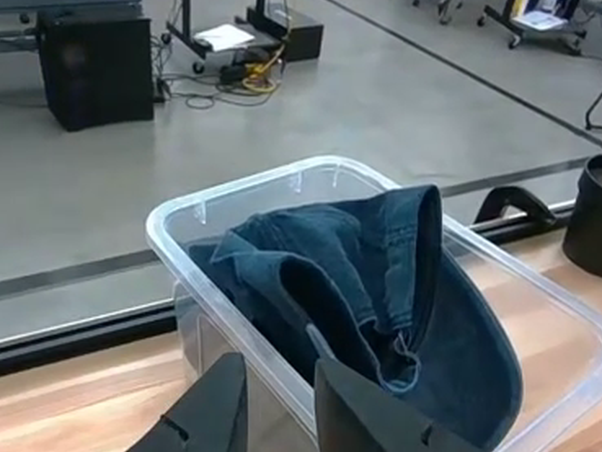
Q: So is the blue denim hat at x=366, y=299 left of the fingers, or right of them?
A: right
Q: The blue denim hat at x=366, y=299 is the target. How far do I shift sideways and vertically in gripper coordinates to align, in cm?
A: 7 to the right and 7 down
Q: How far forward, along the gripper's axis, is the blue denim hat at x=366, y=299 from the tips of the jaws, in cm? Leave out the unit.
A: 22
